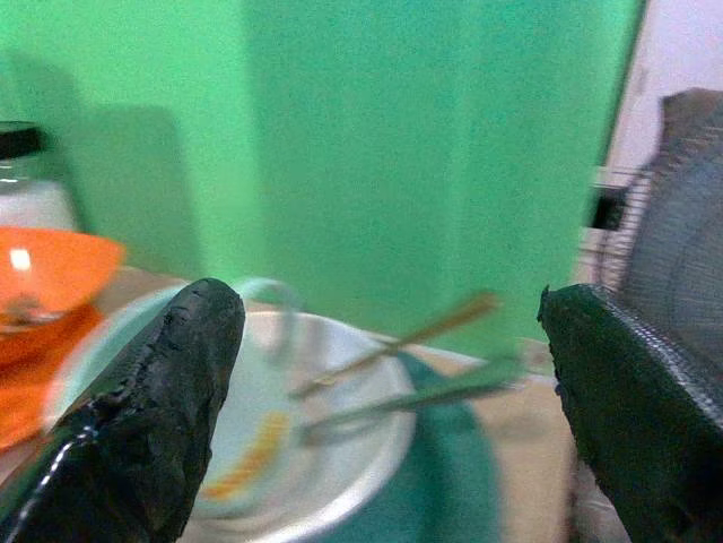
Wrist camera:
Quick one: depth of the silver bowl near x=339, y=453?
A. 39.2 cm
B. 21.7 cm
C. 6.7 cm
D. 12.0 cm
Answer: B
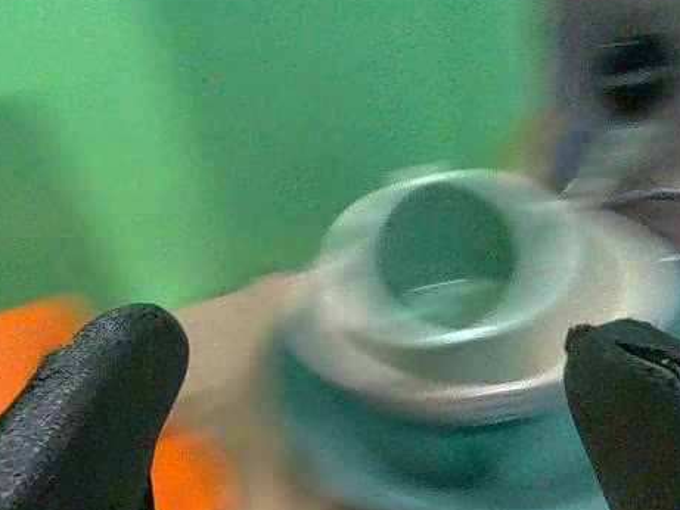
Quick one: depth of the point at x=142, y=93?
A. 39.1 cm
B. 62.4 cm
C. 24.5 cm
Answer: A
